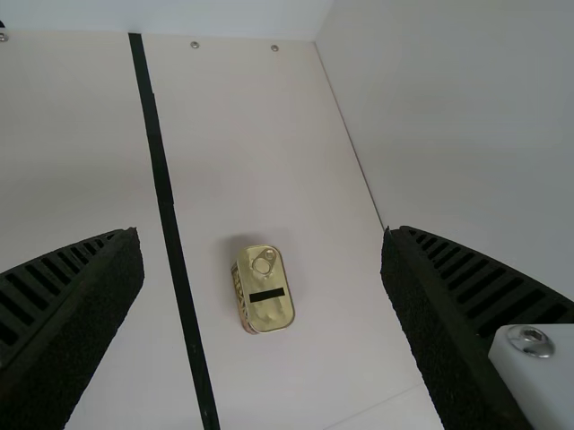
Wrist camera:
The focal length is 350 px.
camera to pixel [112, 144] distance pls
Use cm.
46.2
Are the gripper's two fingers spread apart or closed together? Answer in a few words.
Spread apart
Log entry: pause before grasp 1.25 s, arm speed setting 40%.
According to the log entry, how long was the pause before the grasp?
The pause before the grasp was 1.25 s.
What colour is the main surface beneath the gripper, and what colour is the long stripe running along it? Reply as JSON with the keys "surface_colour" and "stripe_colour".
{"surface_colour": "white", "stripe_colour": "black"}
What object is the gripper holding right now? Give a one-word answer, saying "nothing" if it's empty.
Nothing
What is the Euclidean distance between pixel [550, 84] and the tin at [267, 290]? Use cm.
34.5
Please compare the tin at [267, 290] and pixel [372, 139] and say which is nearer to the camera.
tin at [267, 290]
